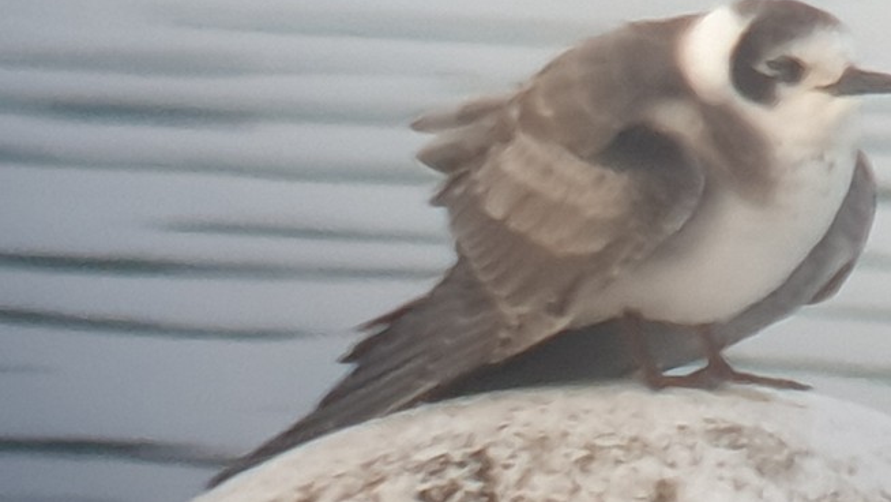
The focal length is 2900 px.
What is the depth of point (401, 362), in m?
0.778
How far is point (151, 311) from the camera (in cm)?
100.0
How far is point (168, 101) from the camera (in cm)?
99.5
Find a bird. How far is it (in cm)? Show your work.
Pixel: (631, 214)
Endpoints: (214, 480), (886, 72)
Size in the image = sqrt((886 - 214)**2 + (480 - 72)**2) = 786 px
Physical size ~ 21.0 cm
Distance = focal length * physical size / size in the image = 2900 * 21.0 / 786 = 77.5 cm
